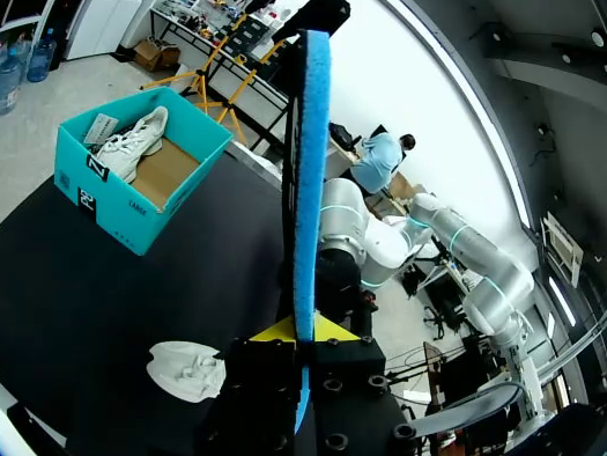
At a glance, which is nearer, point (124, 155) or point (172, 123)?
point (124, 155)

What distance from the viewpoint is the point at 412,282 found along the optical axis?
3508mm

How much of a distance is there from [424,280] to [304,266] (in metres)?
4.286

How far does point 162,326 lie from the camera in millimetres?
372

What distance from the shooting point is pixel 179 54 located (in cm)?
236.6

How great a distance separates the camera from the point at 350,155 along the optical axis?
276.0 cm

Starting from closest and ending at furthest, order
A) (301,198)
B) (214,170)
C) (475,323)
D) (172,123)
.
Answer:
(301,198) < (475,323) < (172,123) < (214,170)

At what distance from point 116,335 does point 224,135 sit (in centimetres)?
58.4

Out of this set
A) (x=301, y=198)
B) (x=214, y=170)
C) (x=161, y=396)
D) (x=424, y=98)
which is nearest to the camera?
(x=301, y=198)

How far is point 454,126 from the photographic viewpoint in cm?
269.1

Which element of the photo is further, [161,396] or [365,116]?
[365,116]

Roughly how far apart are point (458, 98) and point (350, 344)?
3595 mm

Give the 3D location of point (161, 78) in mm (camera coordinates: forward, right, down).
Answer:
(2172, -1736, -1791)

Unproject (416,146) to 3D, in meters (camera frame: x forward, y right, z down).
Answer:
(2.965, 1.554, -1.113)

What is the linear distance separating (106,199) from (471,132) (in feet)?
12.596

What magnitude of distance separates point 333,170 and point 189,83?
2.208 m

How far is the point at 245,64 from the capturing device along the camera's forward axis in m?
2.163

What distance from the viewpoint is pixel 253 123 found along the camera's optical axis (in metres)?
3.083

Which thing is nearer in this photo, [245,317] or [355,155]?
[245,317]

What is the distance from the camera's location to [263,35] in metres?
1.979

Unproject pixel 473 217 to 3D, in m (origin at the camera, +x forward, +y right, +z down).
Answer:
(3.483, 2.933, -0.170)

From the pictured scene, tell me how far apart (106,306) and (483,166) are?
166.43 inches

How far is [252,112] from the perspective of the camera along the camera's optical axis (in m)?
3.011
